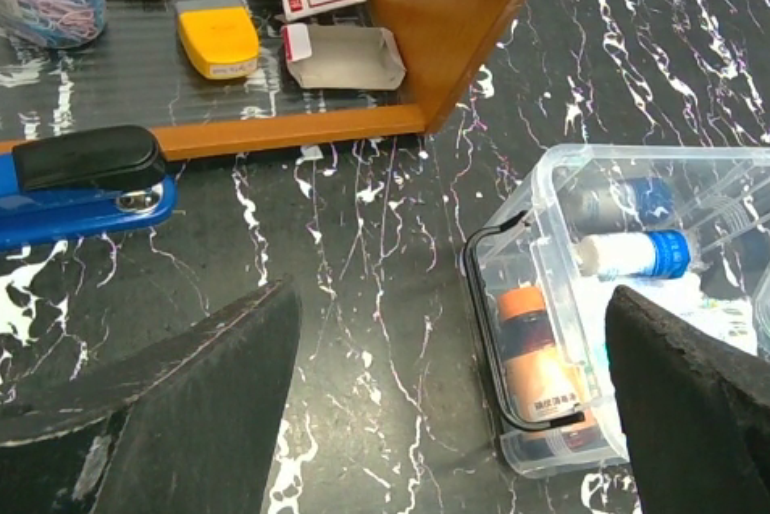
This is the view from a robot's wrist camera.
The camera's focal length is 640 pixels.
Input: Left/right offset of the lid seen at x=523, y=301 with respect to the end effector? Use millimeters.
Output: Right: 42 mm
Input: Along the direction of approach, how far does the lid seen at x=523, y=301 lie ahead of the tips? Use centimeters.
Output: Roughly 13.0 cm
